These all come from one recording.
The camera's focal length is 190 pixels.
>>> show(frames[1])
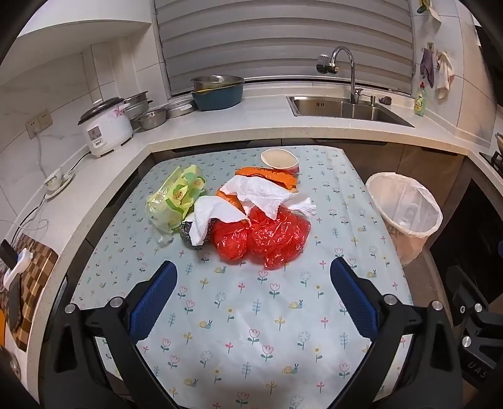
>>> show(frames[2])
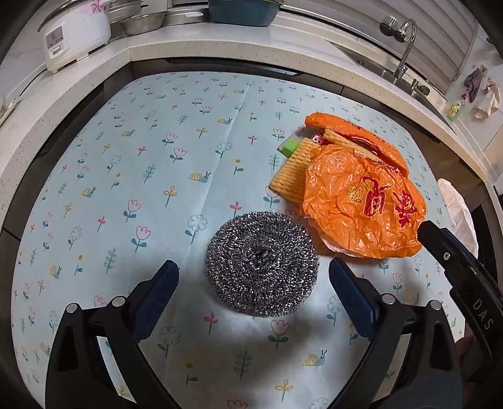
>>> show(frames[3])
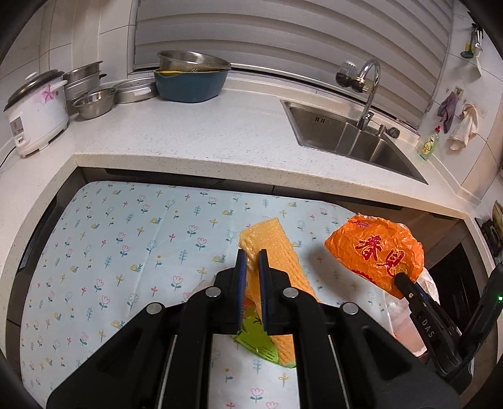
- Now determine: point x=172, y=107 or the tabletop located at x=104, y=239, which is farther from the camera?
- Of point x=172, y=107 and the tabletop located at x=104, y=239, the one sitting further away is point x=172, y=107.
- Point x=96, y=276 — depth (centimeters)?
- Point x=96, y=276 appears at a camera distance of 22.2 centimetres.
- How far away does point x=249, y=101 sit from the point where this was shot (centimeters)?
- Point x=249, y=101 is at a depth of 64.1 centimetres.
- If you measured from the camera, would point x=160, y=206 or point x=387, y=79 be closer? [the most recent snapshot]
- Of point x=160, y=206 and point x=387, y=79, the lower depth value goes to point x=160, y=206.
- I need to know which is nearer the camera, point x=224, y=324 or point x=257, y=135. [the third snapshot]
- Between point x=224, y=324 and point x=257, y=135, the one closer to the camera is point x=224, y=324.
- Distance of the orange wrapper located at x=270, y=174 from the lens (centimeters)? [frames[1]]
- The z-distance from the camera to the orange wrapper located at x=270, y=174 is 41.4 centimetres.
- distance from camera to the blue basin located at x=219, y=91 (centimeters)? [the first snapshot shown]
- The blue basin located at x=219, y=91 appears at a camera distance of 78.1 centimetres.
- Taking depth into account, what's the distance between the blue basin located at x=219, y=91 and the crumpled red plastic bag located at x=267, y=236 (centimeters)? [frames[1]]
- A straight line from the blue basin located at x=219, y=91 to the crumpled red plastic bag located at x=267, y=236 would be 78.0 centimetres long.
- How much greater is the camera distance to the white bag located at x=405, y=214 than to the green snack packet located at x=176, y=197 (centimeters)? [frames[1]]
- Measured from the camera, the white bag located at x=405, y=214 sits behind the green snack packet located at x=176, y=197 by 15.6 centimetres.
